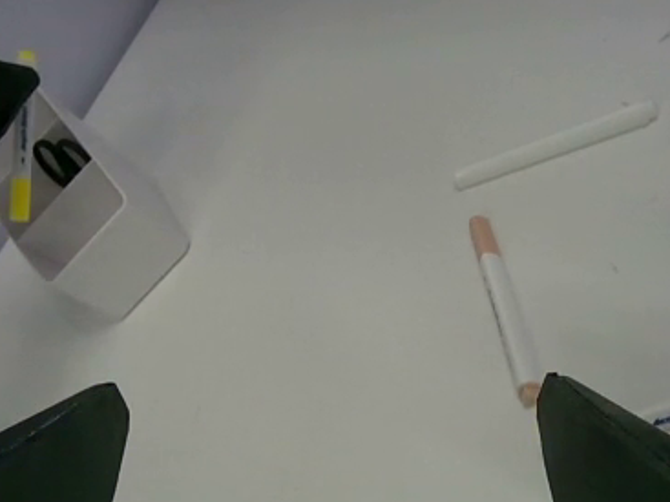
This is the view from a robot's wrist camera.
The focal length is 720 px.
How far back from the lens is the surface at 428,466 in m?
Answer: ~0.366 meters
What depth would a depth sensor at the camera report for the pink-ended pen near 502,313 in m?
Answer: ~0.380 meters
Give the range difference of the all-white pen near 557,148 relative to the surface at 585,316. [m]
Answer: ~0.061 meters
